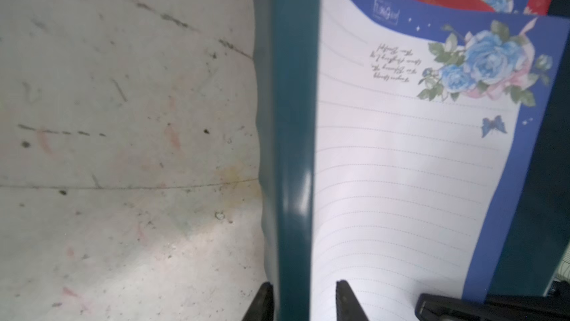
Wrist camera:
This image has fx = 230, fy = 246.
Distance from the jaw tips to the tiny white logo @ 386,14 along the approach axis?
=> 58 millimeters ahead.
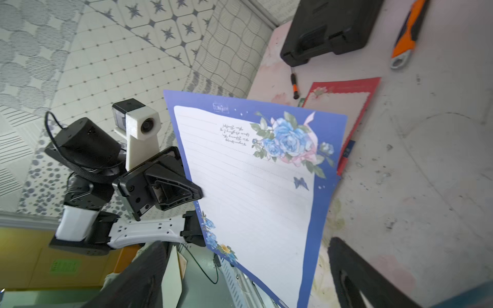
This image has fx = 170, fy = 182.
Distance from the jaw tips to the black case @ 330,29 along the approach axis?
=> 383 millimeters ahead.
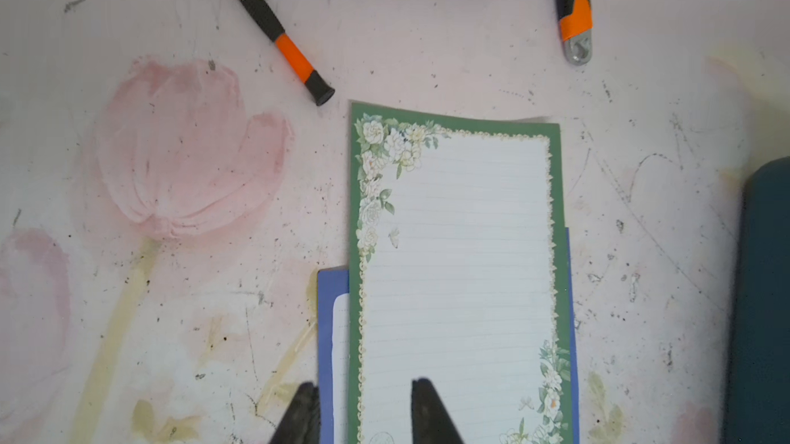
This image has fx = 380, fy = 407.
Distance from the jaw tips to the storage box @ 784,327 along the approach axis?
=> 159 millimeters ahead.
